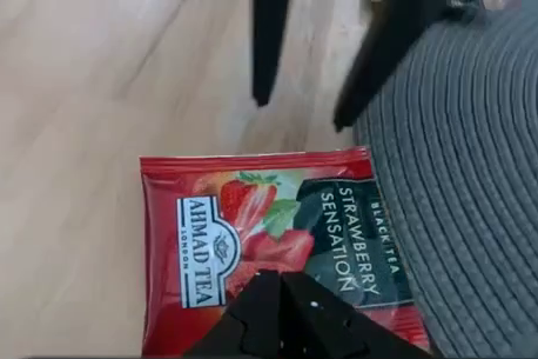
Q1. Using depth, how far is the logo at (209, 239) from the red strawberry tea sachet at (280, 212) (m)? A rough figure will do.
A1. About 0.02 metres.

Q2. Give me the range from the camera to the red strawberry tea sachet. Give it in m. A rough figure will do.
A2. About 0.12 metres.

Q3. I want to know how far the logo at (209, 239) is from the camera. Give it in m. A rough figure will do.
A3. About 0.11 metres.

